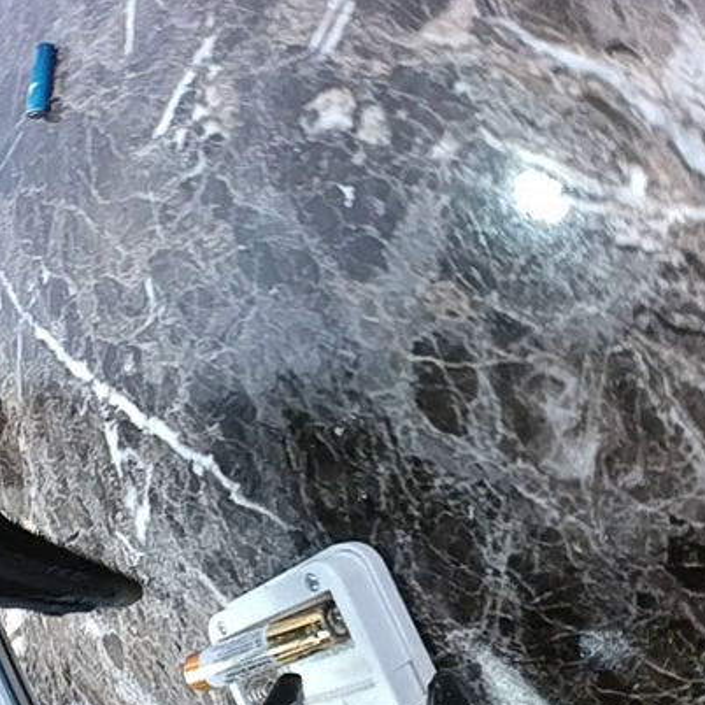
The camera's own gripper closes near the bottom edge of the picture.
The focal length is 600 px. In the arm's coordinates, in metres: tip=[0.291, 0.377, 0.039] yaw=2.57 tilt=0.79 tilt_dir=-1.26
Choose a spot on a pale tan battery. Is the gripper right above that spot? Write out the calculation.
Pale tan battery: pixel (265, 648)
Where the gripper would land: (407, 671)
Gap right in the picture ≈ -0.032 m
Gap up in the picture ≈ -0.002 m
Picture right, in the arm's axes = (cos(yaw), sin(yaw)) = (cos(2.57), sin(2.57)) = (-0.841, 0.541)
Picture up, in the arm's axes = (-sin(yaw), cos(yaw)) = (-0.541, -0.841)
Move = gap right × picture right + gap up × picture up = -0.032 × (-0.841, 0.541) + (-0.002) × (-0.541, -0.841) = (0.028, -0.016) m
Goal = tip + move = (0.291, 0.377) + (0.028, -0.016) = (0.319, 0.361) m
Distance to move = √(0.028² + (-0.016)²) = 0.032 m
Lined up (within 0.02 m)? 0.032 ≥ 0.02, so no
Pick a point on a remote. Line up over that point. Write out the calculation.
Remote: pixel (353, 648)
Where the gripper would land: (407, 671)
Gap right in the picture ≈ -0.014 m
Gap up in the picture ≈ 0.000 m
Picture right, in the arm's axes = (cos(yaw), sin(yaw)) = (cos(2.57), sin(2.57)) = (-0.841, 0.541)
Picture up, in the arm's axes = (-sin(yaw), cos(yaw)) = (-0.541, -0.841)
Move = gap right × picture right + gap up × picture up = -0.014 × (-0.841, 0.541) + 0.000 × (-0.541, -0.841) = (0.012, -0.008) m
Goal = tip + move = (0.291, 0.377) + (0.012, -0.008) = (0.303, 0.369) m
Distance to move = √(0.012² + (-0.008)²) = 0.014 m
Lined up to begin with (within 0.02 m)? 0.014 < 0.02, so yes
